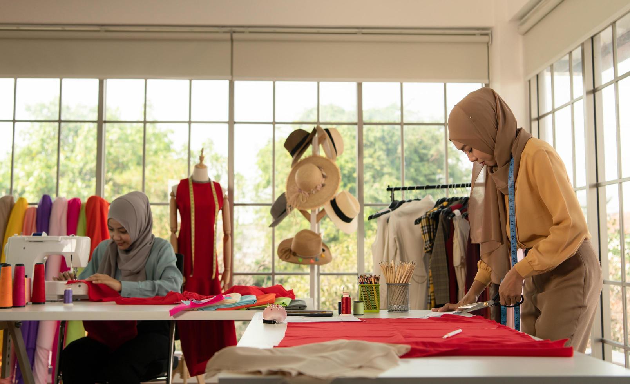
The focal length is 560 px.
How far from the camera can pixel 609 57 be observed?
368cm

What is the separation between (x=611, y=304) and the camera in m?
3.68

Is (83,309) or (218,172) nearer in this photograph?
(83,309)

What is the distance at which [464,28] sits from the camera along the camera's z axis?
4.96 metres

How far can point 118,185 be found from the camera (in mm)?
5086

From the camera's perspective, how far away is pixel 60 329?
3.10m

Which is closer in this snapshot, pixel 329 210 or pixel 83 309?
pixel 83 309

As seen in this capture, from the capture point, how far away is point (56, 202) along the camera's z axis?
456 cm

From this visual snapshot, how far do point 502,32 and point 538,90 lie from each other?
1.98 feet

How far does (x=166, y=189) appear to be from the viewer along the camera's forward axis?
16.7ft

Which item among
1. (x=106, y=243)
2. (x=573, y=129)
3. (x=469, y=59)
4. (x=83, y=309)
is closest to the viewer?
(x=83, y=309)

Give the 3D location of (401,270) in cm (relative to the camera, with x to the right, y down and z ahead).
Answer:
(36, 33, 229)

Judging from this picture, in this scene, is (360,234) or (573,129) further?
(360,234)

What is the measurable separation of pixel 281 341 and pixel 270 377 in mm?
361

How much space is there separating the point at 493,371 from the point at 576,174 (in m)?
3.28

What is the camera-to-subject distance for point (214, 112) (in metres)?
5.11

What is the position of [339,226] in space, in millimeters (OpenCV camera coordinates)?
(197, 276, 4469)

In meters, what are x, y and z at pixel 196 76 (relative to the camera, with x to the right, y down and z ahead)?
(-1.07, -1.04, 4.97)

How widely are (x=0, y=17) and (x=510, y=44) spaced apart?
4445 mm

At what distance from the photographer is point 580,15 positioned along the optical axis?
388 cm

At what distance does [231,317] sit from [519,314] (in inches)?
50.2

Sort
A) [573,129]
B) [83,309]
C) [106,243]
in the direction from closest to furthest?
1. [83,309]
2. [106,243]
3. [573,129]

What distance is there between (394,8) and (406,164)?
4.65ft
